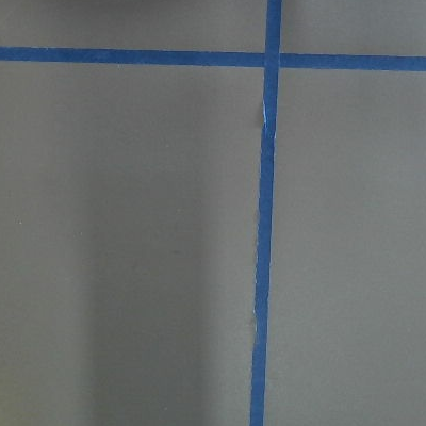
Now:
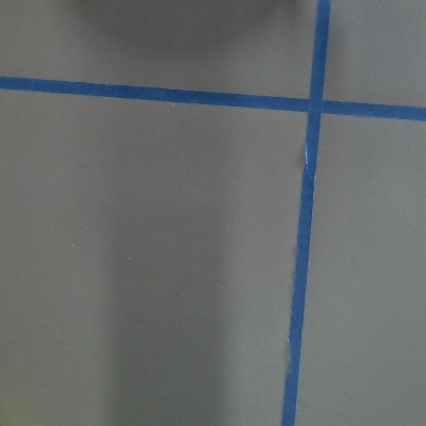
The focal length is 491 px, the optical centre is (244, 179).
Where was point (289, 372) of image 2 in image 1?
[256, 344]
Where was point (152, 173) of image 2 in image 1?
[101, 141]
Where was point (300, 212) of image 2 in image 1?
[261, 175]
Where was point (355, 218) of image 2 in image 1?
[319, 179]
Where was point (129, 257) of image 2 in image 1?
[82, 232]
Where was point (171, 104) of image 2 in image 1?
[117, 66]
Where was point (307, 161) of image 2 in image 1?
[265, 120]
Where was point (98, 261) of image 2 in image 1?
[49, 238]
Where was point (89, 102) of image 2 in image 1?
[29, 68]
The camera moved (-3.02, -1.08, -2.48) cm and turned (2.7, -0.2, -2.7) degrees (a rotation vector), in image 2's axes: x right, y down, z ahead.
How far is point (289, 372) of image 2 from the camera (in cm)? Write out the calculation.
Same point in image 1: (256, 344)
Lens distortion: small
With the camera's turn undone = (256, 344) rotated by (-2.7, 0.2, 2.7) degrees = (249, 371)
Disparity in x = 249 - 289 = -40 px
Pixels from centre = 249 - 244 = 5 px
Depth = (focal length * move right - pixels from centre * move ahead) / disparity = (491 * (-3.02) - 5 * (-2.48)) / (-40) = (-1482.82 - (-12.4)) / (-40) = -1470.42 / (-40) = 36.8 cm
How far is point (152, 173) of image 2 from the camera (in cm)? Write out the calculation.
Same point in image 1: (101, 141)
Lens distortion: small
With the camera's turn undone = (101, 141) rotated by (-2.7, 0.2, 2.7) degrees = (105, 158)
Disparity in x = 105 - 152 = -47 px
Pixels from centre = 105 - 244 = -139 px
Depth = (focal length * move right - pixels from centre * move ahead) / disparity = (491 * (-3.02) - (-139) * (-2.48)) / (-47) = (-1482.82 - 344.72) / (-47) = -1827.54 / (-47) = 38.9 cm
